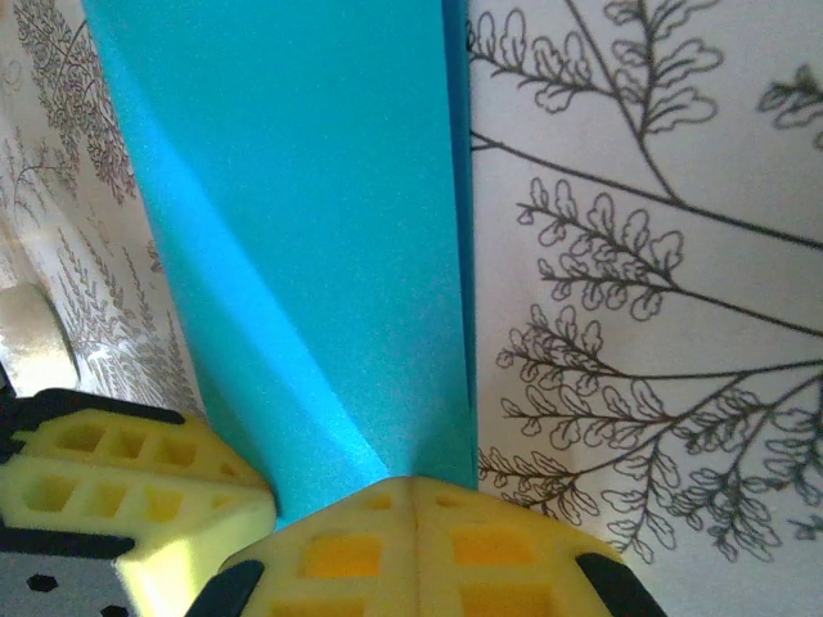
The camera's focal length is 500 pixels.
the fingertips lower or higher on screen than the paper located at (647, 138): Lower
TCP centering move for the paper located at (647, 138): Right by 2 centimetres; up by 7 centimetres
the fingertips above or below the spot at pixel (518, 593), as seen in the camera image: Above
